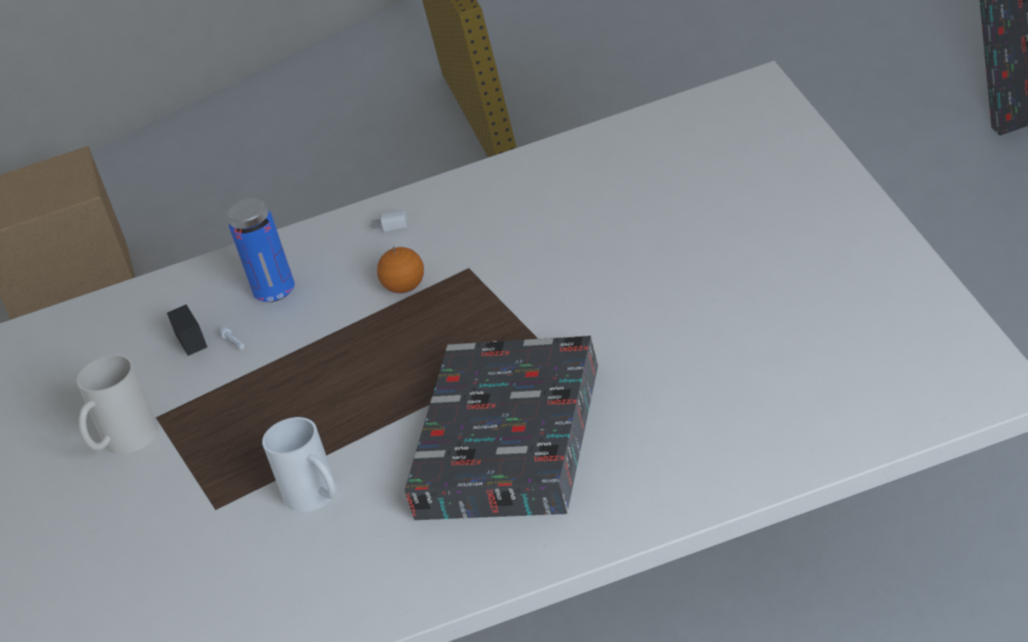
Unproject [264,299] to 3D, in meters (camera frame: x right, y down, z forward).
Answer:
(-0.360, -0.031, 3.087)

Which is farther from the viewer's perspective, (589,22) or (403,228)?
(589,22)

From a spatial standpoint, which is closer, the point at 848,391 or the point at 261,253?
the point at 848,391

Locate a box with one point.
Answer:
(187, 330)

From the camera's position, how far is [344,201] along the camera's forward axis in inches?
193.02

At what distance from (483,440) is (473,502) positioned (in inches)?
3.44

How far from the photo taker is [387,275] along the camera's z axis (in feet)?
9.87

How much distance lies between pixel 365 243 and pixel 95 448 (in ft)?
1.78

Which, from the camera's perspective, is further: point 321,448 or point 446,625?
point 321,448

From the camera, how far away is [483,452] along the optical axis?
264.4 centimetres

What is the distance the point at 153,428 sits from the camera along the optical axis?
2.90 m

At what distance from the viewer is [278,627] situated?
2552 millimetres

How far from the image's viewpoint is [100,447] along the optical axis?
2857mm

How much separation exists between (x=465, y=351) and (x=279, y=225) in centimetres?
213.4

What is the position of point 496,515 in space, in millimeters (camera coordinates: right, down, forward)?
(-21, 238, 2621)

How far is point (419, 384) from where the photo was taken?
2867 millimetres

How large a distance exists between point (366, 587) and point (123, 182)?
2.79 m

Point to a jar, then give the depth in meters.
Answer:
(260, 249), 3.034 meters

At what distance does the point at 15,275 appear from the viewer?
4646mm
